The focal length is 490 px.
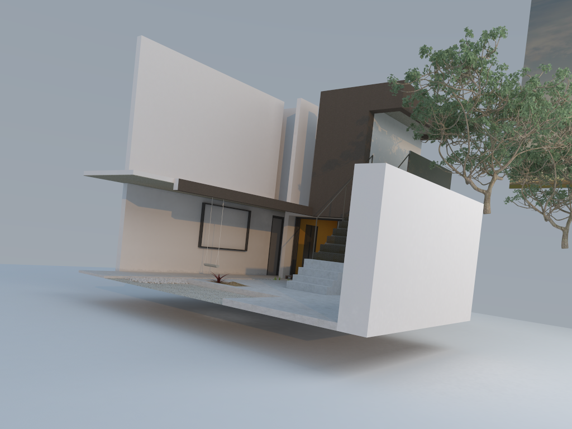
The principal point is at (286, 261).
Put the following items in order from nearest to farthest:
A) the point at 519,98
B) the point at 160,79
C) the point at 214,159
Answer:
the point at 519,98
the point at 160,79
the point at 214,159

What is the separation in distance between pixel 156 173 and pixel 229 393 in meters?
8.50

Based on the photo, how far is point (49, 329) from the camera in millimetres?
8045

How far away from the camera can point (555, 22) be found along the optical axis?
22025 mm

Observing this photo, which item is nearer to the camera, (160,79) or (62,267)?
(160,79)

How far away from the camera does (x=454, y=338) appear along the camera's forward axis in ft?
38.2

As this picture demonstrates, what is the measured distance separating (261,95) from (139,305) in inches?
309

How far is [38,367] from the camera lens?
5.90 m

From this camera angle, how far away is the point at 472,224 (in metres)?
9.46

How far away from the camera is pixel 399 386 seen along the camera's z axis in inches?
267

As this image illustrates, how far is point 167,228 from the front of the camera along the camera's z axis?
13228 mm

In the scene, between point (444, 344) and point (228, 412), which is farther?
point (444, 344)

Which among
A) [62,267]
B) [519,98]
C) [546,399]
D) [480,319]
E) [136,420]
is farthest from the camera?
[62,267]

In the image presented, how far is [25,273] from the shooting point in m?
15.6

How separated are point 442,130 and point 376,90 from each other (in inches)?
107

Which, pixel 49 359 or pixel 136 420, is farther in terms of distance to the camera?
pixel 49 359

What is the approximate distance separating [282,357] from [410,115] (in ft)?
26.5

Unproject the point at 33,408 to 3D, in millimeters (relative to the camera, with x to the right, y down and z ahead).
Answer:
(-2366, 1380, 4616)

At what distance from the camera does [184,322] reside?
32.9 feet

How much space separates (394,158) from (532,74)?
12.1 meters

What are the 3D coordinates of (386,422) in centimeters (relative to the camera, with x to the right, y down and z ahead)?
(108, 172, 527)

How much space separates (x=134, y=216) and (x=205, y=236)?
2.44 m

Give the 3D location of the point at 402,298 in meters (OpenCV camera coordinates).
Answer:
(1.75, 0.55, 7.40)
